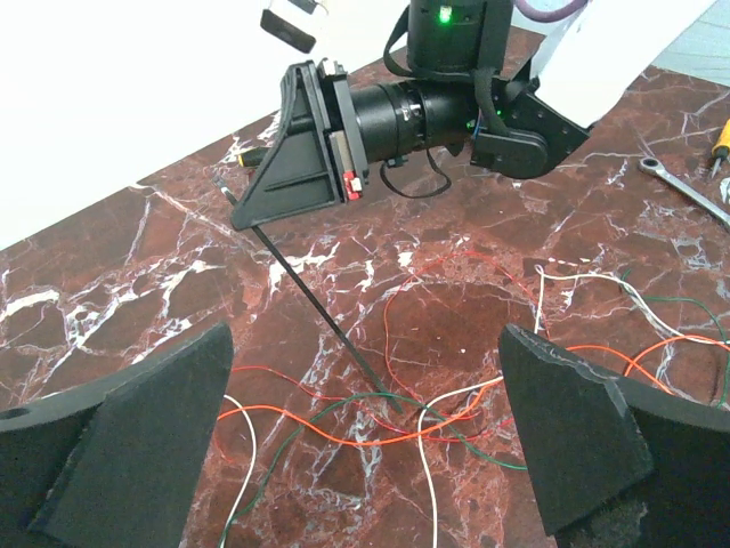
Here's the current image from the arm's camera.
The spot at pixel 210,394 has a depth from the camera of 12.9 centimeters.
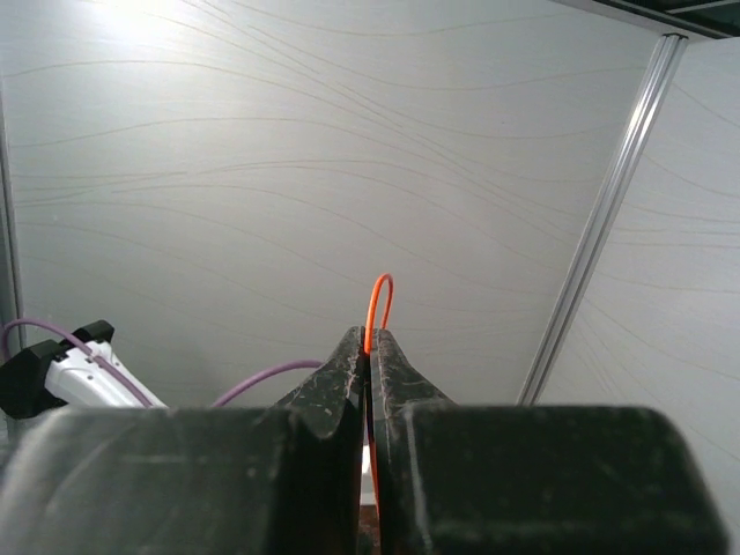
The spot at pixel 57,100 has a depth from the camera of 67.3 centimeters.
